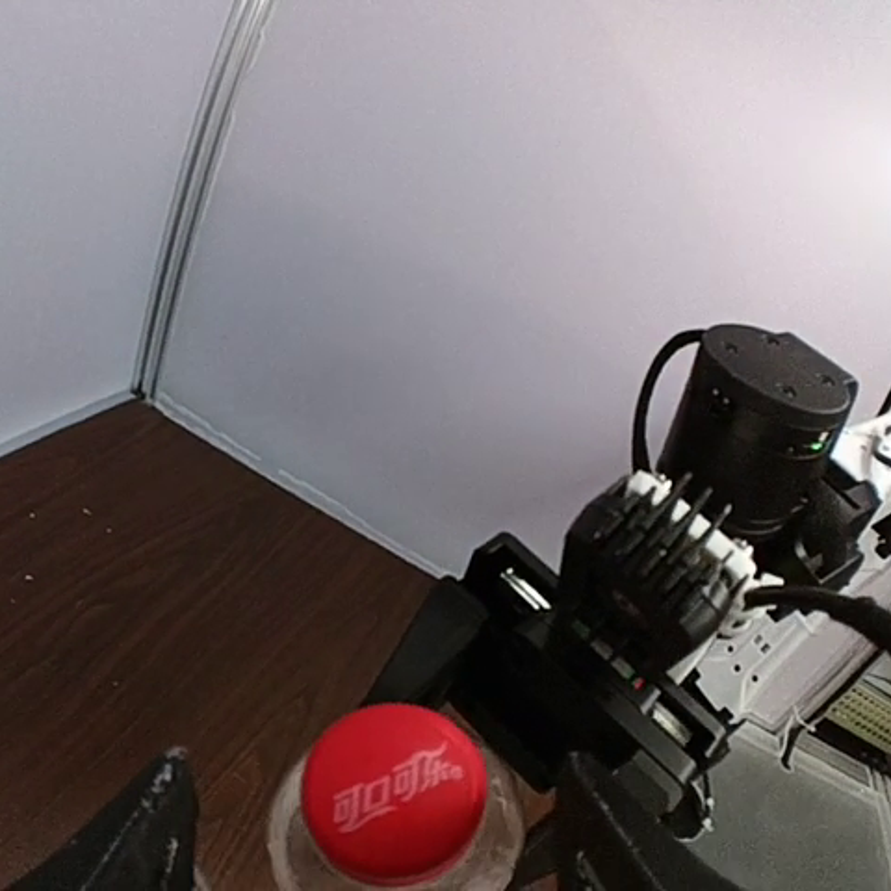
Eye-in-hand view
Lateral offset, tool tip to the bottle @ (x=396, y=802), in m? Digits only. Positive means right.
0.003
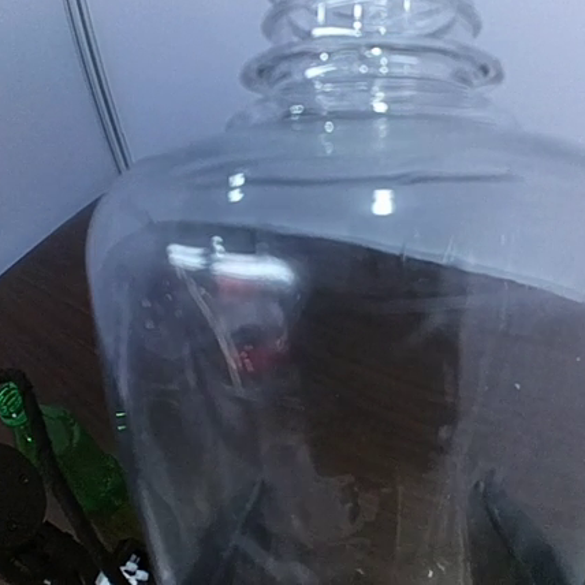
Lateral offset, tool tip to the green cap @ (x=8, y=401), in m? Digits only. Count right as positive.
-0.257
